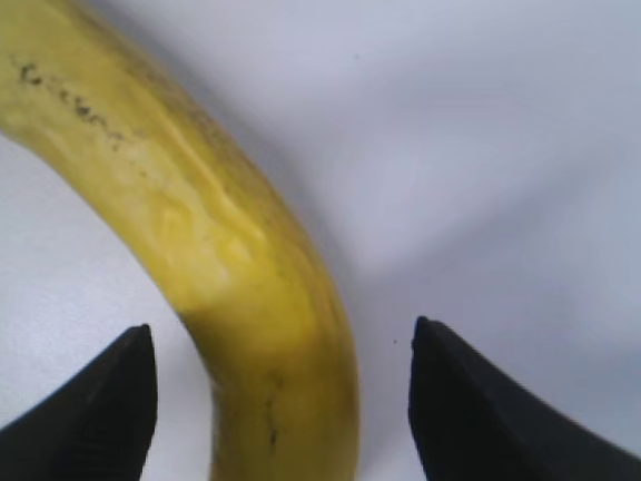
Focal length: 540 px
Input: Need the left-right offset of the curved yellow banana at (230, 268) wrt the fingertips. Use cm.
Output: Left: 1.0 cm
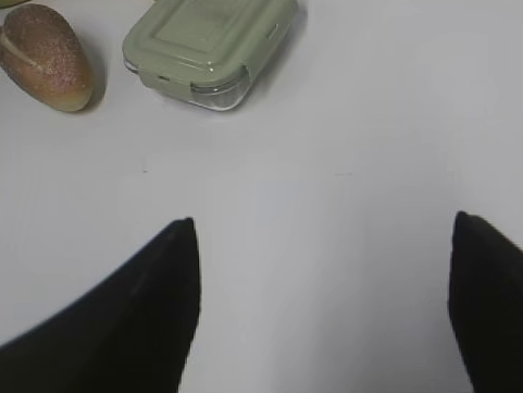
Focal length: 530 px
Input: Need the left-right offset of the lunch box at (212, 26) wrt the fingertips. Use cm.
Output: Left: 7.8 cm
